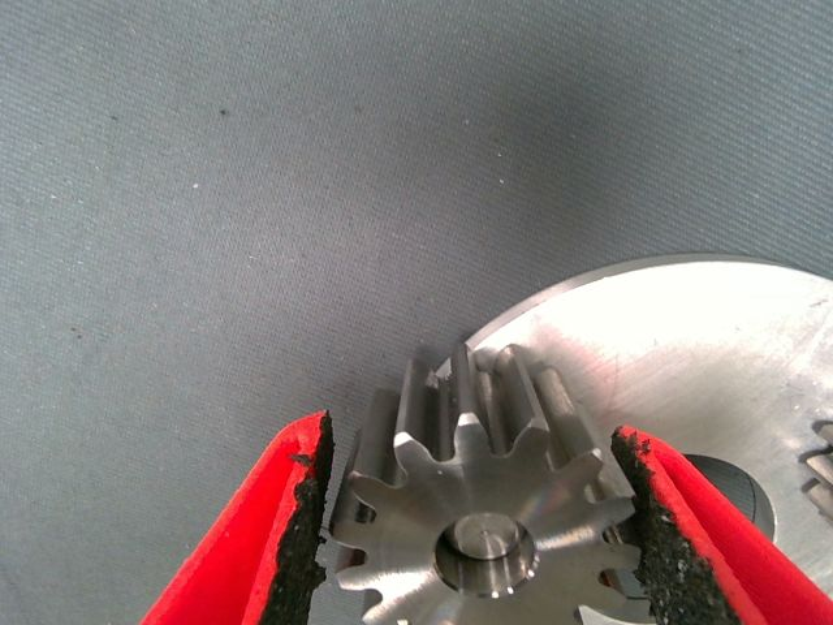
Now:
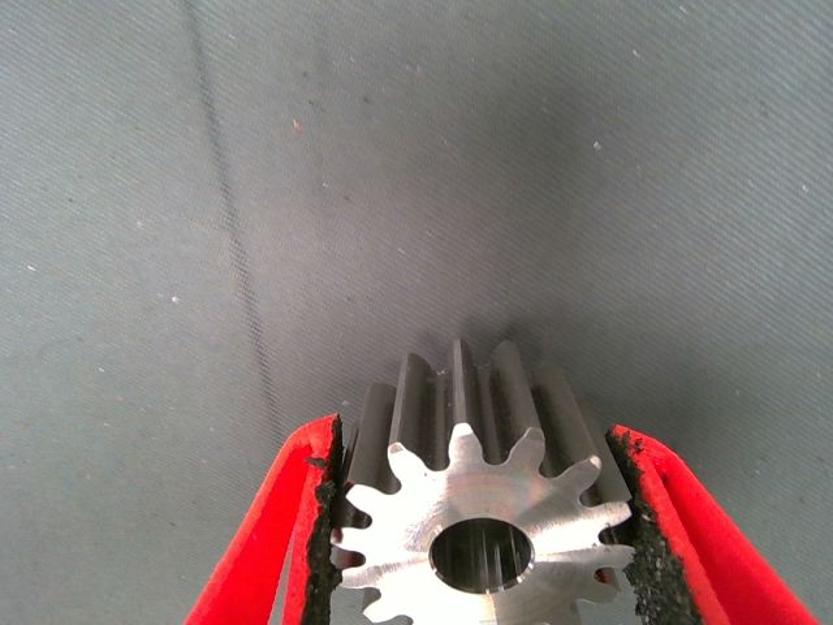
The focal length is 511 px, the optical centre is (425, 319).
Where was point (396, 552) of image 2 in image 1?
moved
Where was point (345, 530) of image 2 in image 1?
moved
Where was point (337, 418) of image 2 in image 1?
on the gripper
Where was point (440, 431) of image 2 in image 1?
on the gripper
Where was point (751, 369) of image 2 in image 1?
[174, 535]
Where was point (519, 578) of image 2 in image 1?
moved
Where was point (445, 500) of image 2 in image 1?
moved
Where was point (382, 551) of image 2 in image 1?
moved
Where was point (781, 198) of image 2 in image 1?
[109, 406]
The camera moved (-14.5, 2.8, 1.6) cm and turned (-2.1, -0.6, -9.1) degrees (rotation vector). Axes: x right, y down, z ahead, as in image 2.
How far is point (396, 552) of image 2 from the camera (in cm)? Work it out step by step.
Match in image 1: it moved, so can't triangulate
Depth by eye ≈ 7.7 cm
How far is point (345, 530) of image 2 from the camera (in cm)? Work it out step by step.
Match in image 1: it moved, so can't triangulate
Depth by eye ≈ 7.6 cm
